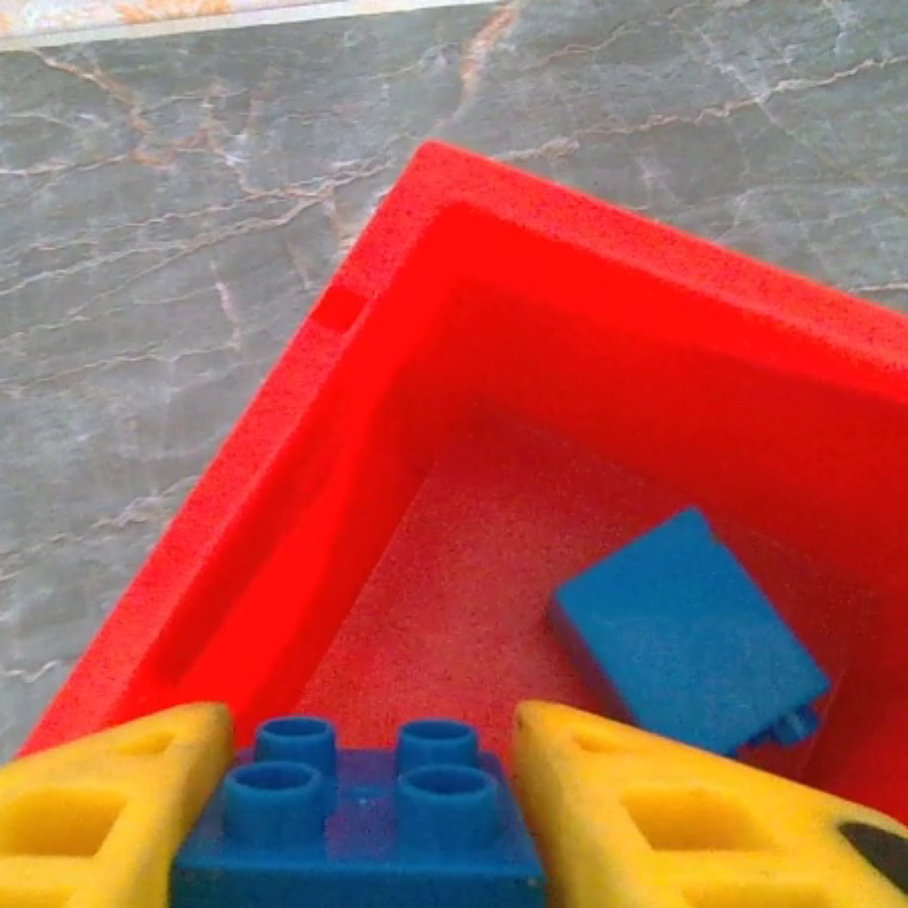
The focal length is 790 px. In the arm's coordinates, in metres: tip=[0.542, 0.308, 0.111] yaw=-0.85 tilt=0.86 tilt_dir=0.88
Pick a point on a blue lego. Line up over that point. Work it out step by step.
Blue lego: pixel (361, 834)
Spot straight below the gripper: (375, 740)
Gap right in the image ≈ 0.002 m
Gap up in the image ≈ -0.010 m
Image right, in the arm's axes = (cos(yaw), sin(yaw)) = (cos(-0.85), sin(-0.85)) = (0.660, -0.751)
Image up, in the arm's axes = (-sin(yaw), cos(yaw)) = (0.751, 0.660)
Move = gap right · image right + gap up · image up = 0.002 · (0.660, -0.751) + (-0.010) · (0.751, 0.660) = (-0.006, -0.008) m
Target = tip + move = (0.542, 0.308) + (-0.006, -0.008) = (0.536, 0.300) m
Length of the move = √((-0.006)² + (-0.008)²) = 0.010 m
Already lined up (within 0.02 m)? 0.010 < 0.02, so yes
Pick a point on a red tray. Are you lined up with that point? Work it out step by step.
Red tray: pixel (284, 532)
Spot straight below the gripper: (375, 740)
Gap right in the image ≈ -0.018 m
Gap up in the image ≈ 0.032 m
Image right, in the arm's axes = (cos(yaw), sin(yaw)) = (cos(-0.85), sin(-0.85)) = (0.660, -0.751)
Image up, in the arm's axes = (-sin(yaw), cos(yaw)) = (0.751, 0.660)
Move = gap right · image right + gap up · image up = -0.018 · (0.660, -0.751) + 0.032 · (0.751, 0.660) = (0.012, 0.035) m
Target = tip + move = (0.542, 0.308) + (0.012, 0.035) = (0.554, 0.343) m
Length of the move = √(0.012² + 0.035²) = 0.037 m
Lined up (within 0.02 m)? 0.037 ≥ 0.02, so no
